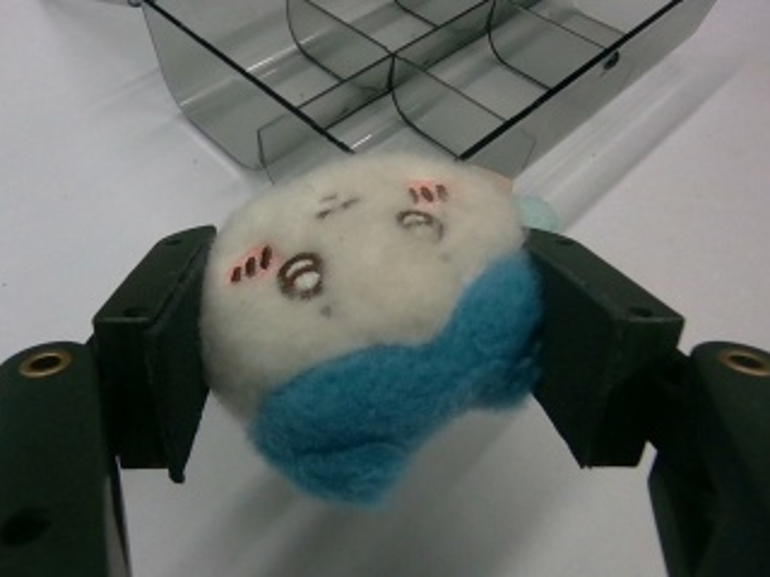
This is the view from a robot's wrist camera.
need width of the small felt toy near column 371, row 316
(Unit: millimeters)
56
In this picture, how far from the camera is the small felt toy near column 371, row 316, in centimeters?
7.0
